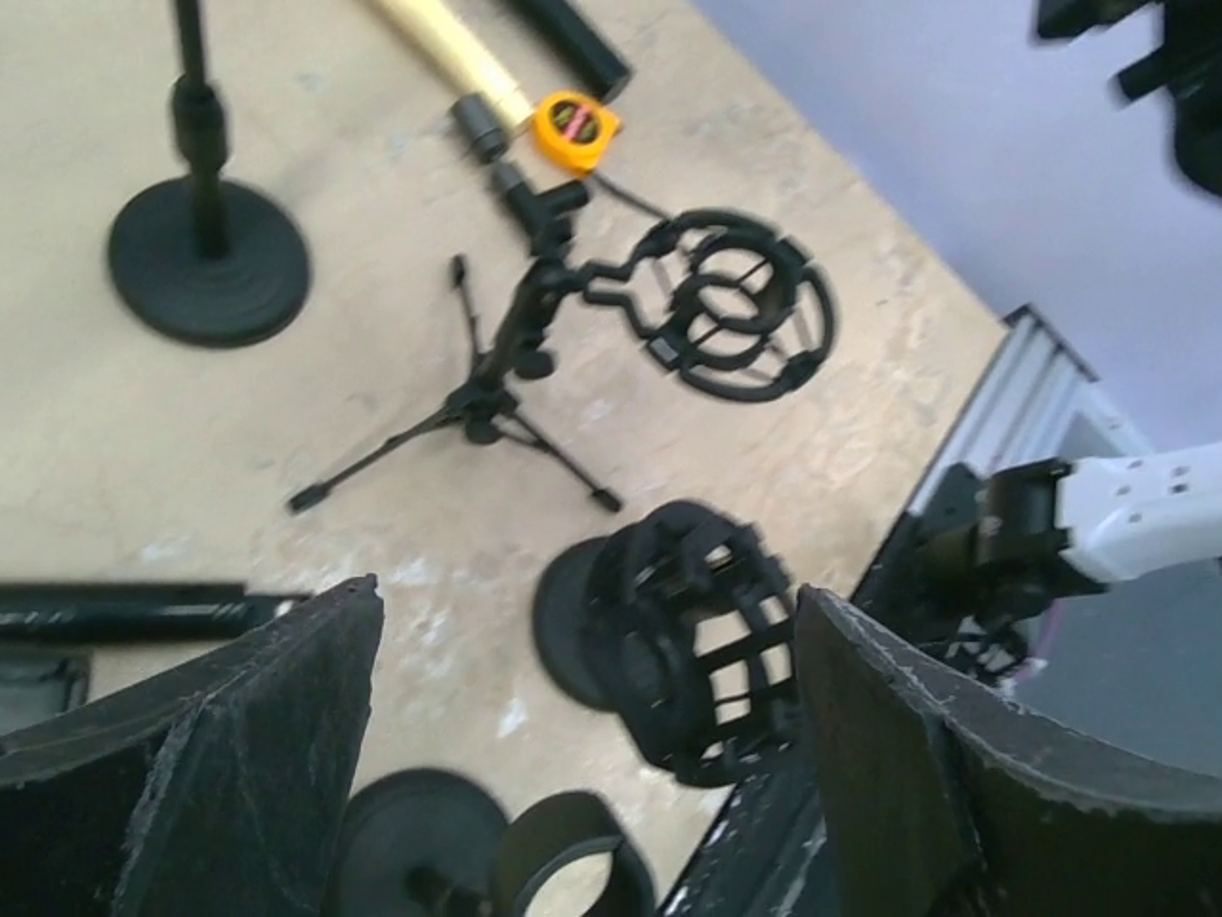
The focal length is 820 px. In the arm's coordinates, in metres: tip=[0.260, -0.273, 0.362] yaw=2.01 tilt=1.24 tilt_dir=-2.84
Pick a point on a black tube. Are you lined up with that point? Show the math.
Black tube: at (2, 614)
Going straight down, the gripper lands at: (388, 723)
Error right in the image: about -0.180 m
Error up in the image: about 0.040 m
Image right, in the arm's axes = (cos(yaw), sin(yaw)) = (cos(2.01), sin(2.01)) = (-0.425, 0.905)
Image up, in the arm's axes = (-sin(yaw), cos(yaw)) = (-0.905, -0.425)
Move = error right * image right + error up * image up = -0.180 * (-0.425, 0.905) + 0.040 * (-0.905, -0.425) = (0.040, -0.180) m
New position = tip + move = (0.260, -0.273) + (0.040, -0.180) = (0.300, -0.453) m
Distance to move = sqrt(0.040^2 + (-0.180)^2) = 0.184 m
Lined up (within 0.02 m)? 0.184 >= 0.02, so no
